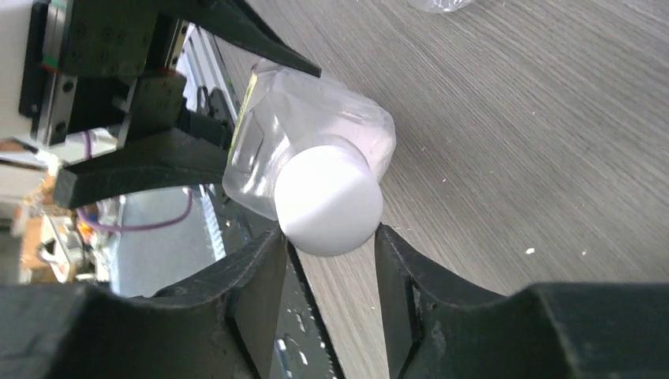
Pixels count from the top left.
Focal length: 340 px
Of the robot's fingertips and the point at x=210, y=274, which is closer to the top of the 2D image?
the robot's fingertips

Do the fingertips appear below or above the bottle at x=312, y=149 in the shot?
below

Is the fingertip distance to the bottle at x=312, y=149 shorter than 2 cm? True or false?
false

